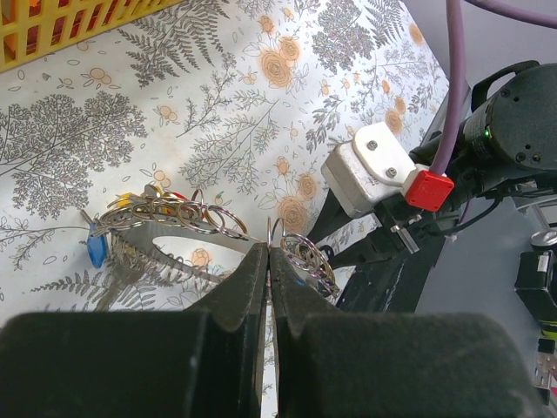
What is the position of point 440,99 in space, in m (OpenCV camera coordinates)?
(0.309, -0.206, 0.619)

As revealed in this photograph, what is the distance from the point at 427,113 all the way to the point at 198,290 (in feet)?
1.633

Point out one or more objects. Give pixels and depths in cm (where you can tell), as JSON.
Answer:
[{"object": "desk", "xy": [218, 104], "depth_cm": 34.0}, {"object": "keyring", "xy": [165, 217]}]

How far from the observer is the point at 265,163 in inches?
14.28

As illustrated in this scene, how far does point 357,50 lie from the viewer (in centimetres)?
49.5

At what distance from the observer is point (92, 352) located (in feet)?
0.102

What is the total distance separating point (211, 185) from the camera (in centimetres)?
32.1

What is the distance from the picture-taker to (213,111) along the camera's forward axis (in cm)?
33.6

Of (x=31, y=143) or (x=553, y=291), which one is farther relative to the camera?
(x=553, y=291)

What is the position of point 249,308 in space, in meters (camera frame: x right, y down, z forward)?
(-0.005, 0.022, 0.080)

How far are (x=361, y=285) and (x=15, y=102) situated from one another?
0.381 m

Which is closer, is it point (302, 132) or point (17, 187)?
point (17, 187)

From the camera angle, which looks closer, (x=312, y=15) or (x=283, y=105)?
(x=283, y=105)

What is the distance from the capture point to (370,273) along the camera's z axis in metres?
0.429

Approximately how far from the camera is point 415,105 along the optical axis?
22.16 inches

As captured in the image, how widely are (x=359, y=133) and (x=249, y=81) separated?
8.29 inches

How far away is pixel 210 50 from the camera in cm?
34.6

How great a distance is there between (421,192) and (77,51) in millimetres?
279
